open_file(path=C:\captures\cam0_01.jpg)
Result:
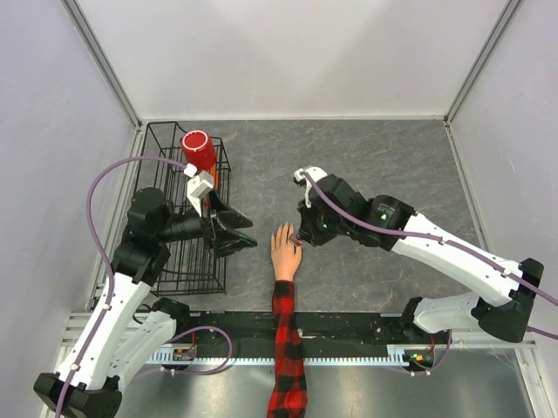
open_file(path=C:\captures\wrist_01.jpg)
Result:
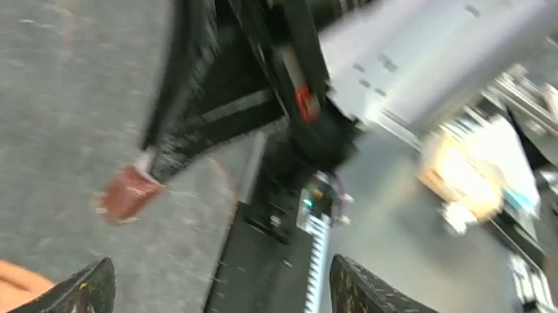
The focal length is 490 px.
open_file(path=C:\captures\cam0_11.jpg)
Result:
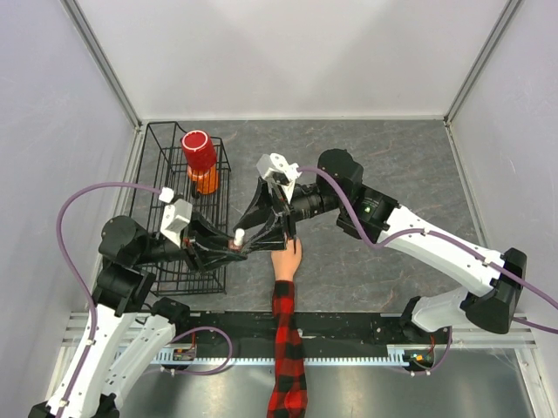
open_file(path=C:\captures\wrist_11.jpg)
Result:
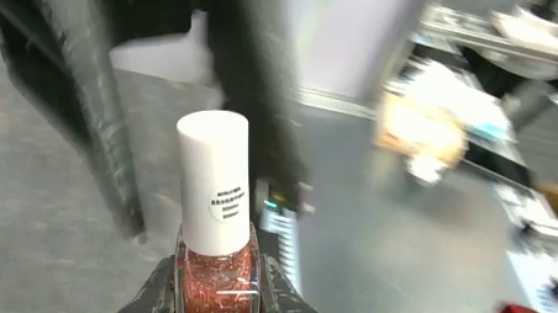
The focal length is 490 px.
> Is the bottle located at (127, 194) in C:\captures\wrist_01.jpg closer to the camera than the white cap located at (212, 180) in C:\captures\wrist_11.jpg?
no
